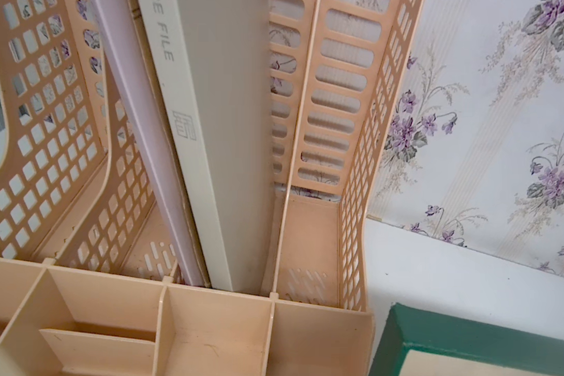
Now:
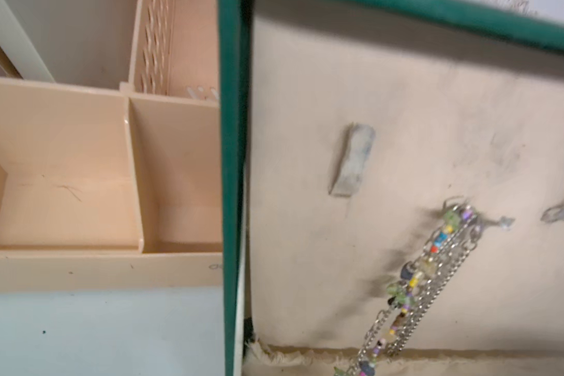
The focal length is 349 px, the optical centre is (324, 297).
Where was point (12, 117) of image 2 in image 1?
[200, 307]
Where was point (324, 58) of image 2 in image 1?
[433, 357]
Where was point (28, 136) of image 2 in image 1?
[203, 316]
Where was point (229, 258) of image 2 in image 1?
out of view
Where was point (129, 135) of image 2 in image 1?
[271, 326]
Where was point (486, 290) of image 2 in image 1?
out of view
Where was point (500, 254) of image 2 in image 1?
out of view
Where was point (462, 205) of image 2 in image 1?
out of view
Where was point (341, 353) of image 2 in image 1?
out of view
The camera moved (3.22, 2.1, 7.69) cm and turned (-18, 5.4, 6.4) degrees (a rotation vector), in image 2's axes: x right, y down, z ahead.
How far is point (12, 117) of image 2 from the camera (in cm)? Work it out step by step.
Same point in image 1: (200, 307)
Lens distortion: small, but non-square pixels can throw off triangulation
Depth by eye: about 17.5 cm
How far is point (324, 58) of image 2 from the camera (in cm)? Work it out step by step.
Same point in image 1: (433, 357)
Lens distortion: small, but non-square pixels can throw off triangulation
Depth by eye: about 7.8 cm
